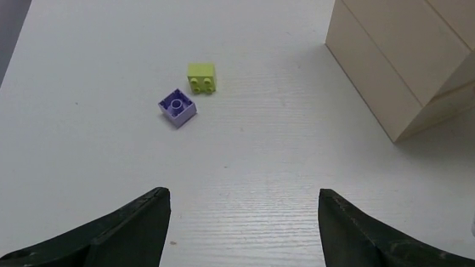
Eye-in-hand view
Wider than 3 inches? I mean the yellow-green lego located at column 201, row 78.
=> No.
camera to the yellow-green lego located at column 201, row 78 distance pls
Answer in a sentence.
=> Measured from the camera, the yellow-green lego located at column 201, row 78 is 41.0 centimeters away.
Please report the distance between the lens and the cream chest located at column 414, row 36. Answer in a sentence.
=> Along the camera's viewing axis, the cream chest located at column 414, row 36 is 28.9 centimeters out.
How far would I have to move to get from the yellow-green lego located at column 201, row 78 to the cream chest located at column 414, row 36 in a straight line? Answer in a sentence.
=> The 3D distance between the yellow-green lego located at column 201, row 78 and the cream chest located at column 414, row 36 comes to 23.7 centimeters.
